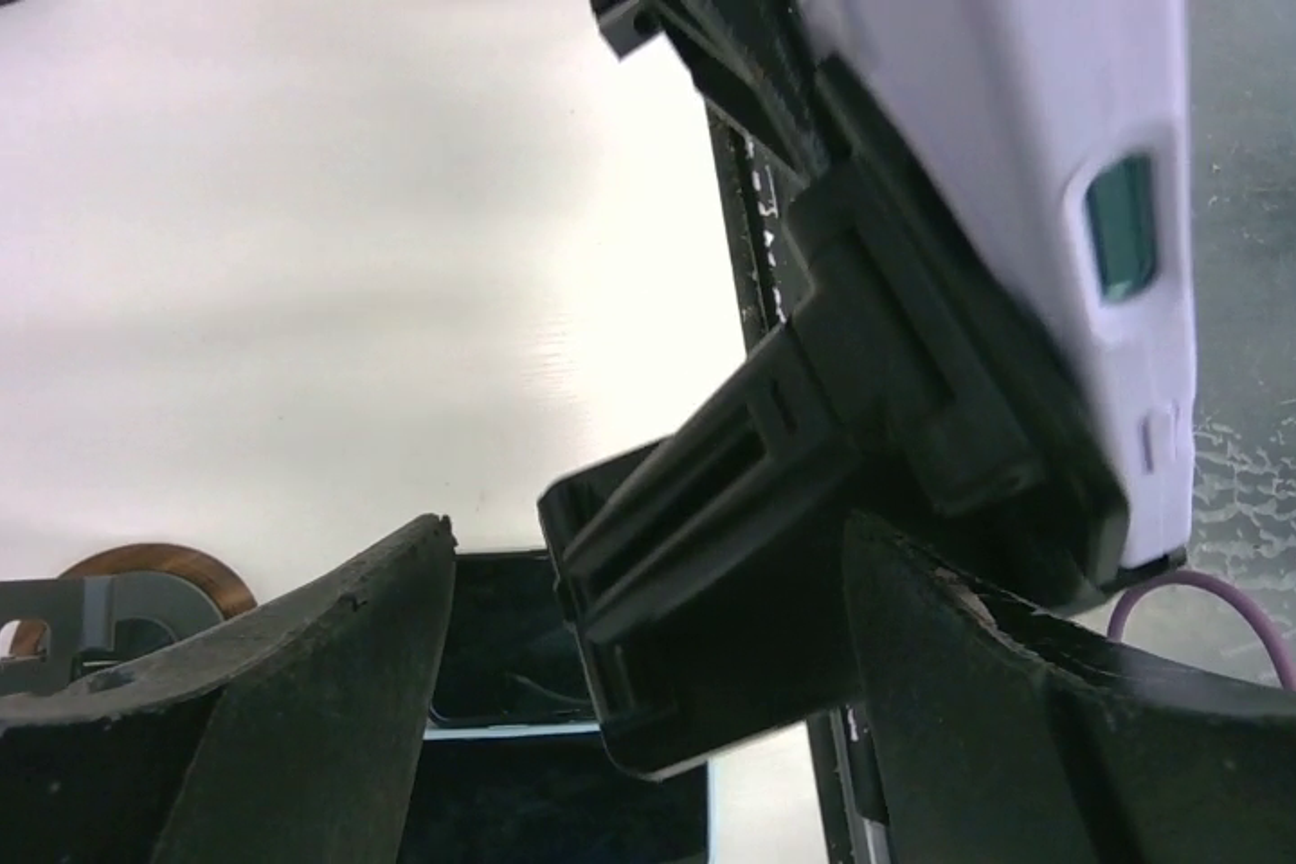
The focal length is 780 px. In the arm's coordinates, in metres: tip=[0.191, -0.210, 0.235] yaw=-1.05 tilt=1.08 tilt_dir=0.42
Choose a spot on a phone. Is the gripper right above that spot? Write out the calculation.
Phone: pixel (508, 674)
Spot straight below the gripper: (646, 531)
Error right in the image ≈ -0.023 m
Error up in the image ≈ -0.049 m
Image right, in the arm's axes = (cos(yaw), sin(yaw)) = (cos(-1.05), sin(-1.05)) = (0.498, -0.867)
Image up, in the arm's axes = (-sin(yaw), cos(yaw)) = (0.867, 0.498)
Move = error right * image right + error up * image up = -0.023 * (0.498, -0.867) + (-0.049) * (0.867, 0.498) = (-0.054, -0.004) m
Goal = tip + move = (0.191, -0.210) + (-0.054, -0.004) = (0.137, -0.214) m
Distance to move = sqrt((-0.054)^2 + (-0.004)^2) = 0.054 m
Lined up (within 0.02 m)? 0.054 >= 0.02, so no
